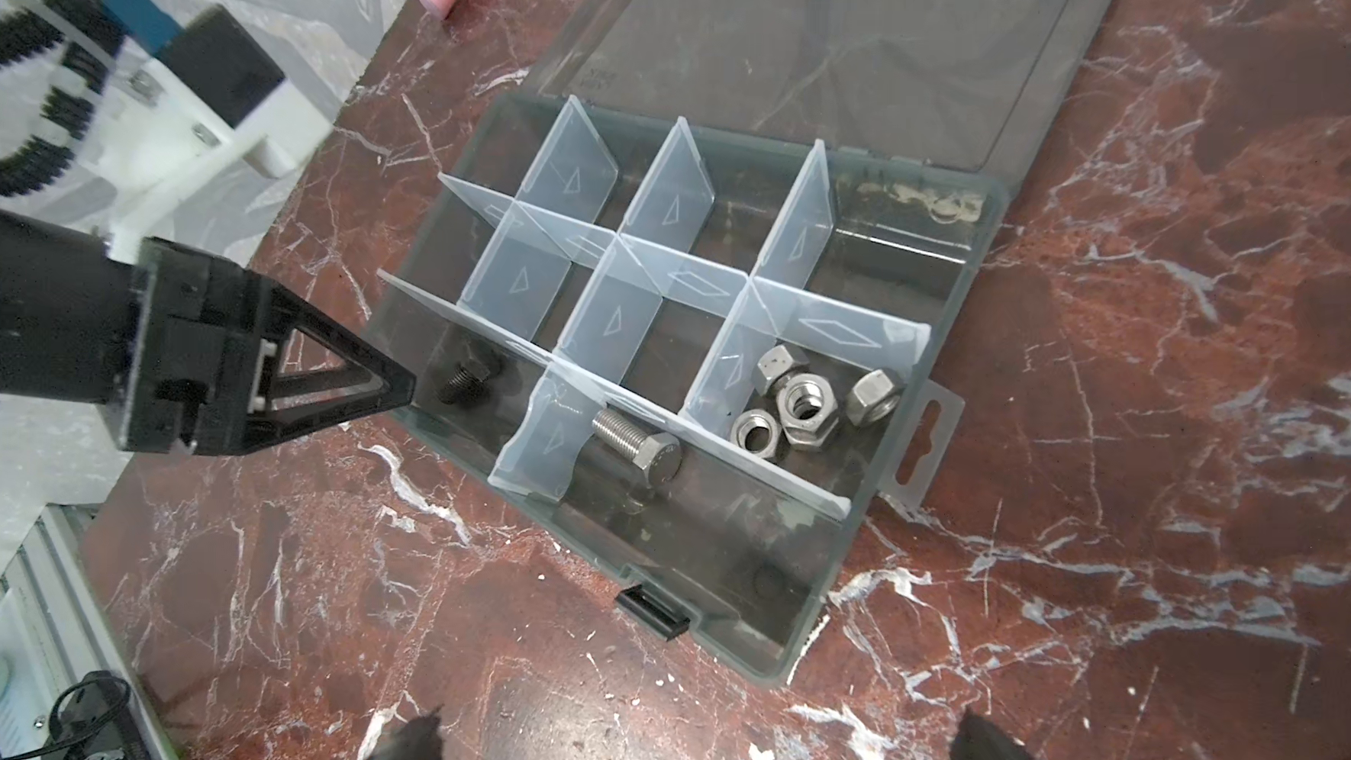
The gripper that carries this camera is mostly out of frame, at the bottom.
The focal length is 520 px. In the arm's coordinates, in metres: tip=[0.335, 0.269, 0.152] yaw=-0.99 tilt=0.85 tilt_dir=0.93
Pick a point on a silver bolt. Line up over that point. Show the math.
Silver bolt: at (640, 449)
Spot straight below the gripper: (808, 676)
Gap right in the image ≈ -0.070 m
Gap up in the image ≈ 0.097 m
Image right, in the arm's axes = (cos(yaw), sin(yaw)) = (cos(-0.99), sin(-0.99)) = (0.549, -0.836)
Image up, in the arm's axes = (-sin(yaw), cos(yaw)) = (0.836, 0.549)
Move = gap right * image right + gap up * image up = -0.070 * (0.549, -0.836) + 0.097 * (0.836, 0.549) = (0.043, 0.112) m
Goal = tip + move = (0.335, 0.269) + (0.043, 0.112) = (0.378, 0.381) m
Distance to move = sqrt(0.043^2 + 0.112^2) = 0.120 m
Already lined up (within 0.02 m)? 0.120 >= 0.02, so no
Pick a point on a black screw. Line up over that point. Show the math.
Black screw: at (461, 378)
Spot straight below the gripper: (808, 676)
Gap right in the image ≈ -0.198 m
Gap up in the image ≈ 0.157 m
Image right, in the arm's axes = (cos(yaw), sin(yaw)) = (cos(-0.99), sin(-0.99)) = (0.549, -0.836)
Image up, in the arm's axes = (-sin(yaw), cos(yaw)) = (0.836, 0.549)
Move = gap right * image right + gap up * image up = -0.198 * (0.549, -0.836) + 0.157 * (0.836, 0.549) = (0.023, 0.252) m
Goal = tip + move = (0.335, 0.269) + (0.023, 0.252) = (0.358, 0.521) m
Distance to move = sqrt(0.023^2 + 0.252^2) = 0.253 m
Already lined up (within 0.02 m)? 0.253 >= 0.02, so no
